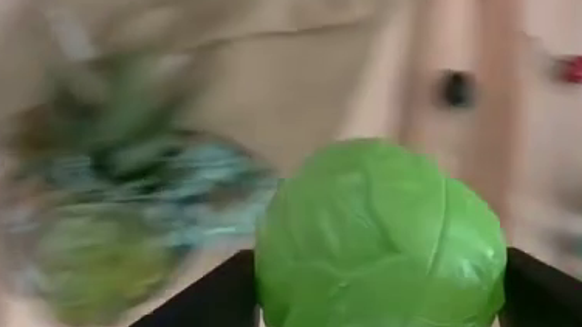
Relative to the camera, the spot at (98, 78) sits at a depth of 320 mm.
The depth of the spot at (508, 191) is 325 mm.
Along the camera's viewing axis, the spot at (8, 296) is 311 mm out.
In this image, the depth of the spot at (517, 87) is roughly 339 mm.
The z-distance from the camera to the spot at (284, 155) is 325 mm.
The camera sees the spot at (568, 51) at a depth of 344 mm.
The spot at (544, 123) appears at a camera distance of 335 mm.
